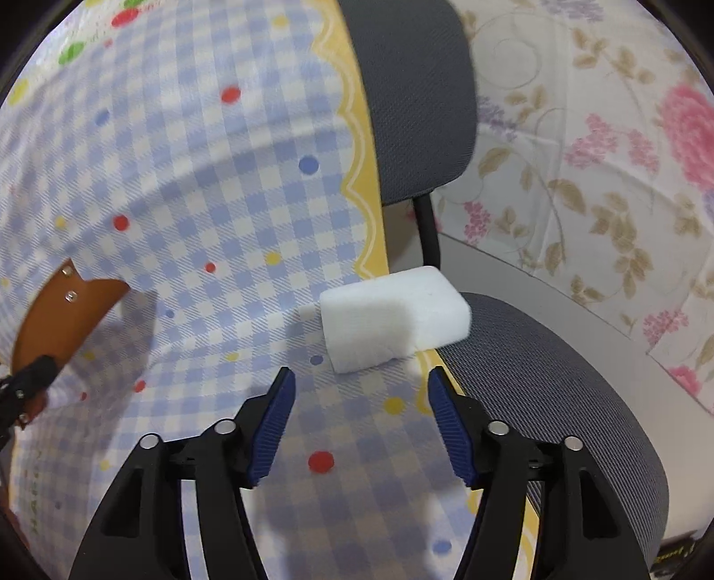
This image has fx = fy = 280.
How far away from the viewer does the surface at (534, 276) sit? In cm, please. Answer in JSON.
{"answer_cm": 32.1}

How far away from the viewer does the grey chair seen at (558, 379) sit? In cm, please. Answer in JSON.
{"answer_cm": 14.9}

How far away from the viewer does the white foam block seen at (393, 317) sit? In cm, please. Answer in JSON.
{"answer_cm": 19.4}

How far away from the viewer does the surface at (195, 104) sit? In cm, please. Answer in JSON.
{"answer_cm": 13.3}

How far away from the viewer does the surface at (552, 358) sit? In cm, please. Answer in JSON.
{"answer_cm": 16.3}

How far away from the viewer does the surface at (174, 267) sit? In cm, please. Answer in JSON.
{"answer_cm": 19.5}

